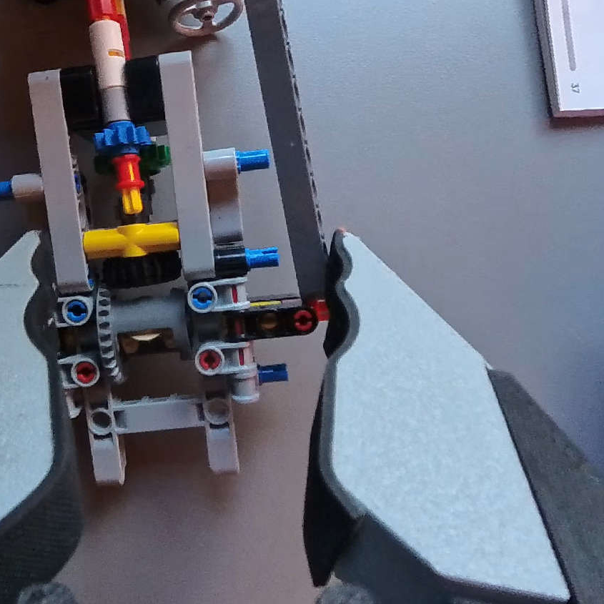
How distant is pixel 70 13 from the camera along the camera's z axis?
0.573 feet

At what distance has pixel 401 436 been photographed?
8.4 cm

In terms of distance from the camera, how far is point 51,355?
0.104 m

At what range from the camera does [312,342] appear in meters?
0.188

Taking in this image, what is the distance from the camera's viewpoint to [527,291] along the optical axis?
206mm

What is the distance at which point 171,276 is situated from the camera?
0.468 ft

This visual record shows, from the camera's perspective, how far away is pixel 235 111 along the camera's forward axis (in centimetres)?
18.6

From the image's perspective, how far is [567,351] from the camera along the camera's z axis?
0.208 metres

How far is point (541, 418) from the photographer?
9.1cm
